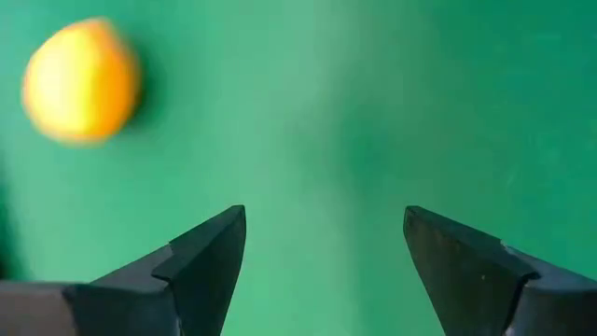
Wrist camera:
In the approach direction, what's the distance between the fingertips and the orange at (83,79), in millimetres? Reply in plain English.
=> The approach-axis offset between the TCP and the orange at (83,79) is 99 mm.
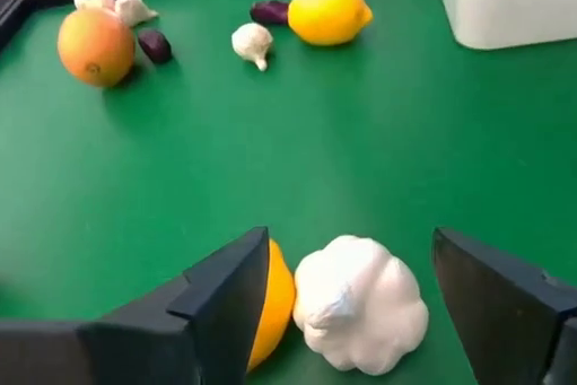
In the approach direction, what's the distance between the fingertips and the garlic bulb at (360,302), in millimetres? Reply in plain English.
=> The approach-axis offset between the TCP and the garlic bulb at (360,302) is 23 mm.
